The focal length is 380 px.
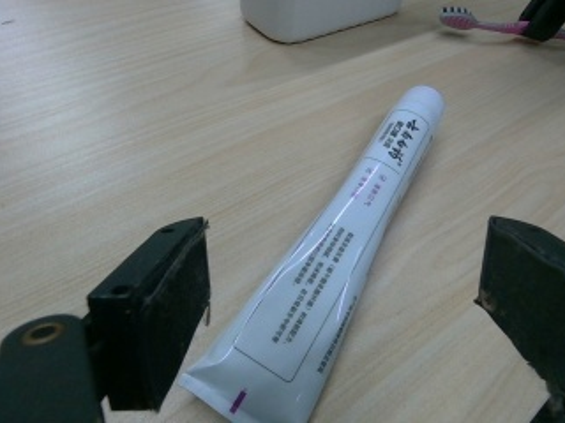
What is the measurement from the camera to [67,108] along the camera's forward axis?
0.235 meters

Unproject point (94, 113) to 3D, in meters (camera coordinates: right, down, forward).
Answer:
(-0.109, -0.057, 0.233)

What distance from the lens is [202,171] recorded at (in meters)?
0.207

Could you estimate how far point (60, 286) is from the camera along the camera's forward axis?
0.535 feet

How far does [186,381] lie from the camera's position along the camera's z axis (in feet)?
0.435

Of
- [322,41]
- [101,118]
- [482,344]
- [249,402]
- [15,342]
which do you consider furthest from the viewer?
[322,41]

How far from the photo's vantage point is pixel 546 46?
32.8cm

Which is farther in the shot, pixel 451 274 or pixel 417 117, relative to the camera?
pixel 417 117

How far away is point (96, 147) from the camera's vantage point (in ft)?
0.707

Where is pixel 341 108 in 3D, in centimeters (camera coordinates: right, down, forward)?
(3.9, -6.8, 25.0)

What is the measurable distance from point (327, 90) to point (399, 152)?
9.7 centimetres

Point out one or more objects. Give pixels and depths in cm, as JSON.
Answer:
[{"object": "toothpaste tube", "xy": [339, 256], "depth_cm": 15.4}]

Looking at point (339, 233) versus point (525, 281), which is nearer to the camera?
point (525, 281)

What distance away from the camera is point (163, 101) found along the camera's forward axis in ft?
0.800

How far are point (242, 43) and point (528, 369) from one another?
27.6cm

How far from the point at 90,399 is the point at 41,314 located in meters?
0.126

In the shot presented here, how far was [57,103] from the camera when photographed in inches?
9.35

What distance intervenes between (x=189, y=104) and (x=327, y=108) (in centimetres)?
8.7
